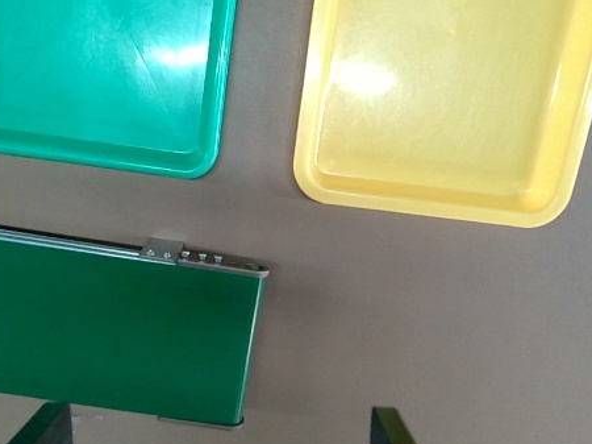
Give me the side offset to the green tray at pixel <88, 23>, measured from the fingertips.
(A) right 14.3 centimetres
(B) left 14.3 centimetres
(B) left 14.3 centimetres
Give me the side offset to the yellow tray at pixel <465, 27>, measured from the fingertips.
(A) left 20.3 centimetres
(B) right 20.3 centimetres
(B) right 20.3 centimetres
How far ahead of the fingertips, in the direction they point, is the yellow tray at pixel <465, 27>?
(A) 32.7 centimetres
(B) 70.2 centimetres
(A) 32.7 centimetres
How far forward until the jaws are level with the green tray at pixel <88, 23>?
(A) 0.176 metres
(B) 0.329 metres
(B) 0.329 metres
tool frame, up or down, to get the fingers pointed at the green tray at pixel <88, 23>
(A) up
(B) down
(A) up
